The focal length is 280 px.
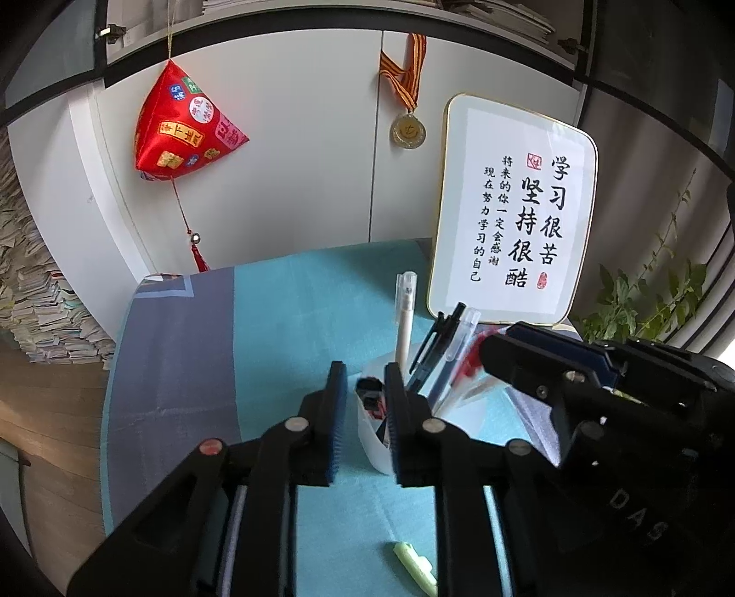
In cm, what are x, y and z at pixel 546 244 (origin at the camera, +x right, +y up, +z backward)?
(19.2, 6.1, -25.8)

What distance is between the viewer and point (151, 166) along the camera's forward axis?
0.783 feet

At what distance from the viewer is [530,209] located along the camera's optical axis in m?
0.245

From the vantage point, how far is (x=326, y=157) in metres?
0.456

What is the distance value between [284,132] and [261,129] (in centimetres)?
4.0

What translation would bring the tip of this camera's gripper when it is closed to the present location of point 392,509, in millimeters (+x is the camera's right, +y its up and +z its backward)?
(19, -128, -43)

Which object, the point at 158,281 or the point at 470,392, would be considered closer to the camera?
the point at 470,392

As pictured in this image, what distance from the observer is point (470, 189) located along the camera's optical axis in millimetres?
242

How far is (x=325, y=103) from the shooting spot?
1.248ft

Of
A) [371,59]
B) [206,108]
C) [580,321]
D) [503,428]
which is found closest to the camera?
[503,428]

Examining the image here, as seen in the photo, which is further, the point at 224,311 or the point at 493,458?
the point at 224,311

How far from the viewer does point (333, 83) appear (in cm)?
35.5

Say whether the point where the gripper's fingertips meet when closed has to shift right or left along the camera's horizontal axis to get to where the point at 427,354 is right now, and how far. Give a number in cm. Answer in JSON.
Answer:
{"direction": "right", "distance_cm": 3.2}

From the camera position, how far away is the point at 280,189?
0.479 m

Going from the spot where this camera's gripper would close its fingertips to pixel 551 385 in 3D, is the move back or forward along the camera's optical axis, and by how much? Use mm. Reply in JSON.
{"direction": "back", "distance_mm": 51}

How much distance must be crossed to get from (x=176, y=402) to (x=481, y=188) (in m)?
0.360

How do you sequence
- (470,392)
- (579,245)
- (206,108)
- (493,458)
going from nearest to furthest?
(493,458) → (470,392) → (579,245) → (206,108)

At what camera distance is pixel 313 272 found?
34.0cm

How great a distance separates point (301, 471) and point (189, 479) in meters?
0.031

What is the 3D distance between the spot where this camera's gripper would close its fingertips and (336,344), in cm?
14.7

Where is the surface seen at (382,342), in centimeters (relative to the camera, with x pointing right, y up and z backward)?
(1.3, -4.2, -27.9)

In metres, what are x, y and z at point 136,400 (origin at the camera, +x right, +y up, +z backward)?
(-0.241, -0.104, -0.203)

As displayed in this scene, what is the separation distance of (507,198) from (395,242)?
0.588 feet

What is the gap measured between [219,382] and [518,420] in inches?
11.36

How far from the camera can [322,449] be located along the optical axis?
0.230ft

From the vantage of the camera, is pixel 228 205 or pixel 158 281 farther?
pixel 228 205

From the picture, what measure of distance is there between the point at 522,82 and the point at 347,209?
47.9cm
